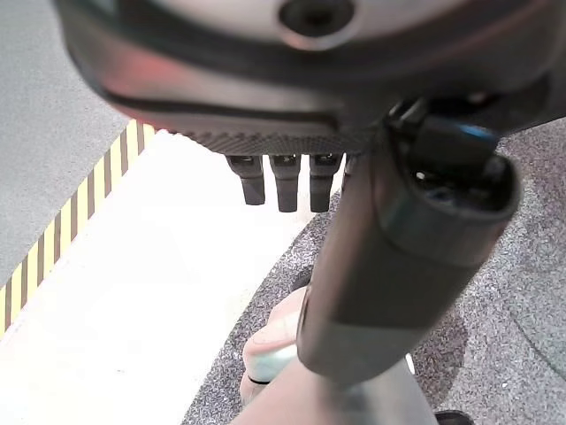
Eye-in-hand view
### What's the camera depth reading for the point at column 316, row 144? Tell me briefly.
Depth: 7.9 centimeters.

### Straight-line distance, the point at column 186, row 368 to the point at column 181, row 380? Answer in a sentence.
I get 2.1 centimeters.

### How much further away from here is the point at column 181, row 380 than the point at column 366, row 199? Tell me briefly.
Estimated 44.3 centimeters.

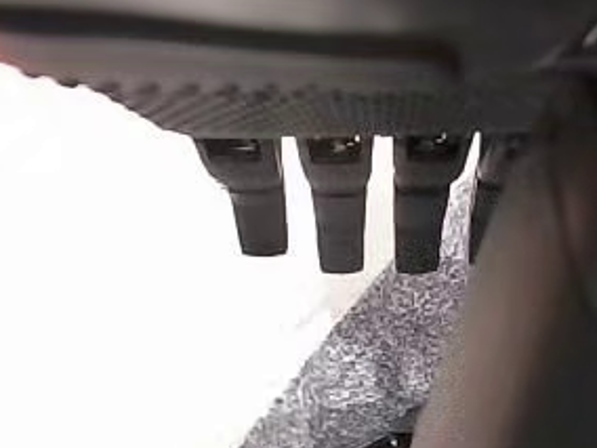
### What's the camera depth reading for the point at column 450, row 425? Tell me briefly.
Depth: 7.5 centimeters.

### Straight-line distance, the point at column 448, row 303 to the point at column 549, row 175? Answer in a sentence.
I get 45.3 centimeters.

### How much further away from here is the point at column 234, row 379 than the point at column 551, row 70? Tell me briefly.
Estimated 44.8 centimeters.

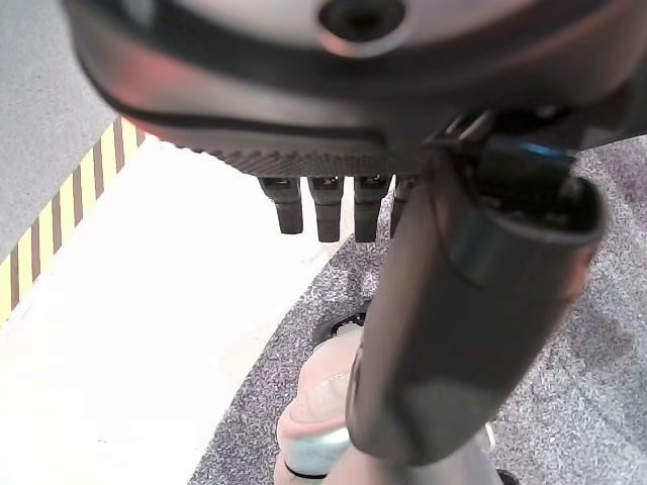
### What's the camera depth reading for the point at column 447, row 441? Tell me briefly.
Depth: 9.0 centimeters.

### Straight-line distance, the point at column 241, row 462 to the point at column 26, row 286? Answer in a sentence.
I get 48.5 centimeters.

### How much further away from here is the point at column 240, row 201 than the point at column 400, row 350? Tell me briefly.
Estimated 46.2 centimeters.

